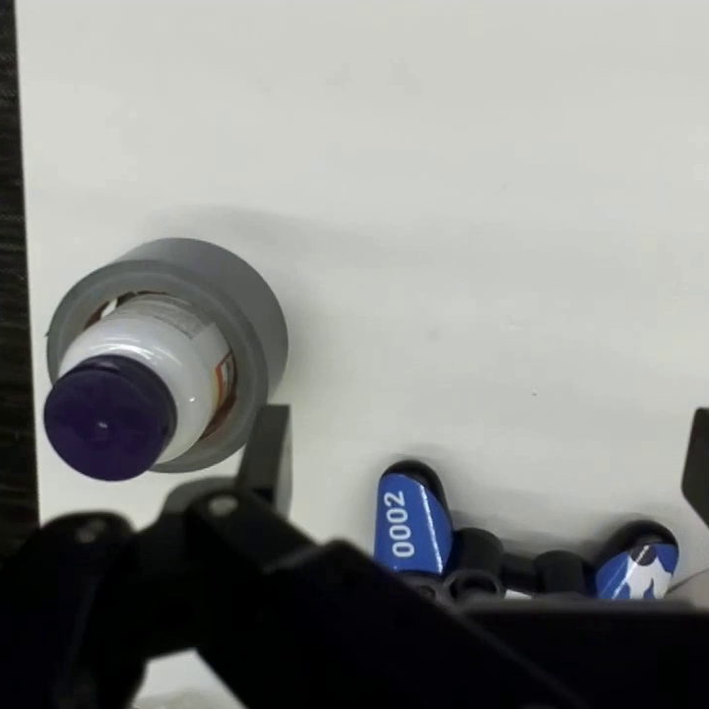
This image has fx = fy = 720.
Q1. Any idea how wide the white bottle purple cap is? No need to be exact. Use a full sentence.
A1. The white bottle purple cap has a width of 4 cm.

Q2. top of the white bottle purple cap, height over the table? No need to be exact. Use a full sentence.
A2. Measured up from the table, the highest point of the white bottle purple cap is at 12 cm.

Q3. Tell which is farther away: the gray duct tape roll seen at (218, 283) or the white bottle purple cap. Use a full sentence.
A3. Of the gray duct tape roll seen at (218, 283) and the white bottle purple cap, the one farther from the camera is the gray duct tape roll.

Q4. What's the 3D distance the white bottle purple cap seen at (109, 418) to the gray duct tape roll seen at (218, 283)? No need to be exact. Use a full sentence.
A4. In the real scene, the white bottle purple cap seen at (109, 418) and the gray duct tape roll seen at (218, 283) are separated by 8 cm, point to point.

